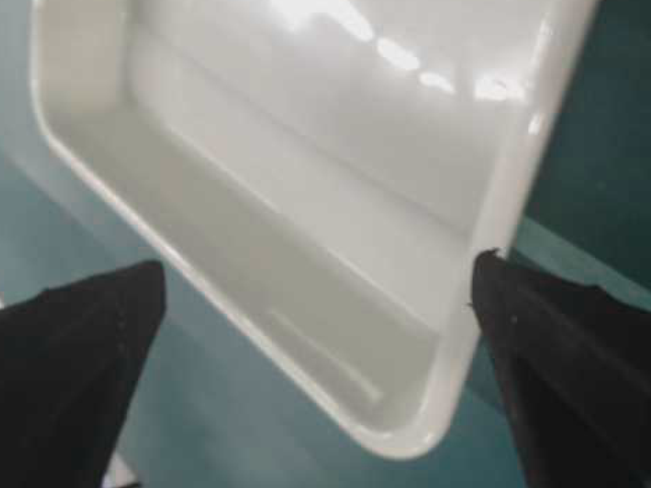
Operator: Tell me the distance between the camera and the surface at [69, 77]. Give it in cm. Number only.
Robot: 43.7
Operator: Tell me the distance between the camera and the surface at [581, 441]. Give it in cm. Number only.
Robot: 13.1
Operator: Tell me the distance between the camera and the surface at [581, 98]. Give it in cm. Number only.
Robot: 25.2
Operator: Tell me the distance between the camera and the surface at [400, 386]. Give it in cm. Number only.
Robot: 30.1
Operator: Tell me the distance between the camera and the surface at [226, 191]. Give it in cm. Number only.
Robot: 38.4
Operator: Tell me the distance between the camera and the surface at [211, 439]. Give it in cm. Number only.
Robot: 45.1
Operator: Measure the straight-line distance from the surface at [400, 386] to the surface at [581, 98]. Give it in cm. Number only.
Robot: 11.0
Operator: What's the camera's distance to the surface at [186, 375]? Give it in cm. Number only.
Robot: 46.0
